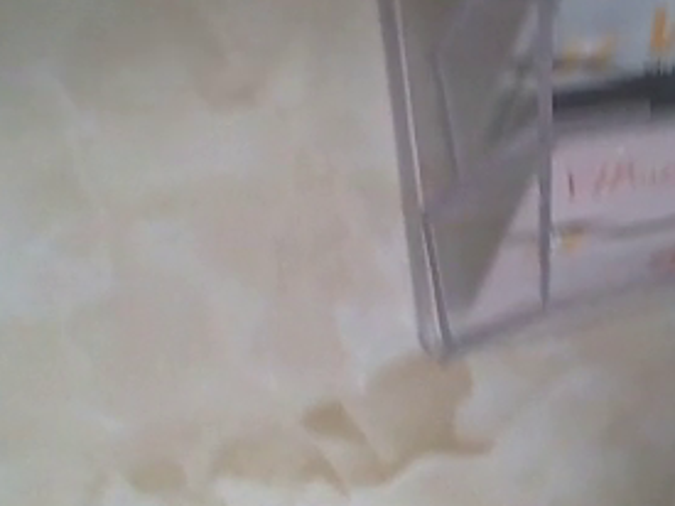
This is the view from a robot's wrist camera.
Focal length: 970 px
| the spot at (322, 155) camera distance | 0.20 m |
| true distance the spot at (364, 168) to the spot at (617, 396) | 0.09 m |
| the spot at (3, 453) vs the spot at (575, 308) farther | The spot at (575, 308) |
